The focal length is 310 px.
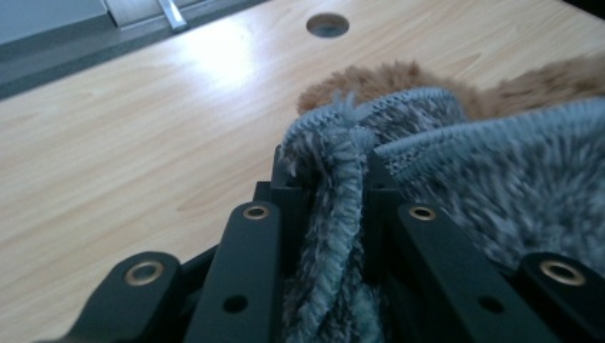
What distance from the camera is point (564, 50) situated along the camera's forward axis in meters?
0.317

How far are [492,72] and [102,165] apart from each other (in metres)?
0.372

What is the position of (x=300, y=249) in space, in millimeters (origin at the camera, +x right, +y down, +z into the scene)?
(0, 22, 86)

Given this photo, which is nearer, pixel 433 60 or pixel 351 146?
pixel 351 146

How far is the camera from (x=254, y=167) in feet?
0.825

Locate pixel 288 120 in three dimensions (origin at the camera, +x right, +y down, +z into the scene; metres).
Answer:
(-0.011, -0.045, 0.277)

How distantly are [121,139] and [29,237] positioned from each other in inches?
3.92

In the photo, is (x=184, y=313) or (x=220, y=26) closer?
(x=184, y=313)

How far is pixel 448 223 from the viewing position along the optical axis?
0.232 ft

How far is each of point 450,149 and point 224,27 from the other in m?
0.320

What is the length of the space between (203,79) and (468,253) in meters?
0.304

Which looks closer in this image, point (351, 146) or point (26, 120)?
point (351, 146)

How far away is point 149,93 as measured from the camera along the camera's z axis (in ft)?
0.994

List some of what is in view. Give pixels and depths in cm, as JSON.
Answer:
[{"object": "sweater", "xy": [336, 215], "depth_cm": 8.2}]

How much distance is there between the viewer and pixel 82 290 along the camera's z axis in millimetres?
203

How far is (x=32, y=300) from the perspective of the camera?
20.1cm

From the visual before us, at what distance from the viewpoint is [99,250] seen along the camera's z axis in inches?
8.58

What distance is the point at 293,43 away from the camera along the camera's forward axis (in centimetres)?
33.7
